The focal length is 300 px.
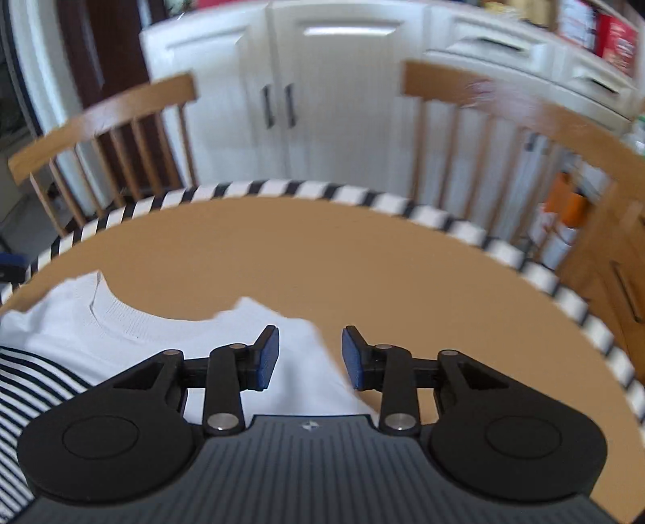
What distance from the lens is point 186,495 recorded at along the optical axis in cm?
3.4

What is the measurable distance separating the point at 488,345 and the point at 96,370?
1.076ft

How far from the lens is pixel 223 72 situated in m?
0.790

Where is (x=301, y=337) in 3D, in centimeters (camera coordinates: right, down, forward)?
(-1.0, 5.5, 22.3)

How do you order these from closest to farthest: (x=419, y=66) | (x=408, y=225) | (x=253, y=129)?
(x=408, y=225)
(x=419, y=66)
(x=253, y=129)

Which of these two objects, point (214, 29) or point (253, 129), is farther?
point (253, 129)

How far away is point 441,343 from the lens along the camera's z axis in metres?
0.216

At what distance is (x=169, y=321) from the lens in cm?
24.2

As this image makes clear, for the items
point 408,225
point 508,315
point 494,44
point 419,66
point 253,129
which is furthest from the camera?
point 253,129

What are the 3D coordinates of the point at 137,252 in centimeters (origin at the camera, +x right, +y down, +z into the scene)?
(-20.4, -1.3, 30.3)

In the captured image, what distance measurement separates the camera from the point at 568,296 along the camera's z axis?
227mm

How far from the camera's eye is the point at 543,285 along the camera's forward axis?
0.785 ft

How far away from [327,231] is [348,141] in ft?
2.424

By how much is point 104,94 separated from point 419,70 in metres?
1.891

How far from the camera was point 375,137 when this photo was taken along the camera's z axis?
2.986 ft

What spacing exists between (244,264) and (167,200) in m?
0.182

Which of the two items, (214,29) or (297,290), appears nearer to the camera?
(297,290)

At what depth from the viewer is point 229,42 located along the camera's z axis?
71.7cm

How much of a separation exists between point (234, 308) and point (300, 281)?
0.205ft

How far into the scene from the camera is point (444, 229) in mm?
295

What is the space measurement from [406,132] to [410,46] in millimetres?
291

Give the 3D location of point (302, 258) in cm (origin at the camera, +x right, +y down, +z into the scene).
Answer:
(-1.1, -0.5, 28.1)

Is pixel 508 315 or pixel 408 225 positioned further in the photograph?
pixel 408 225
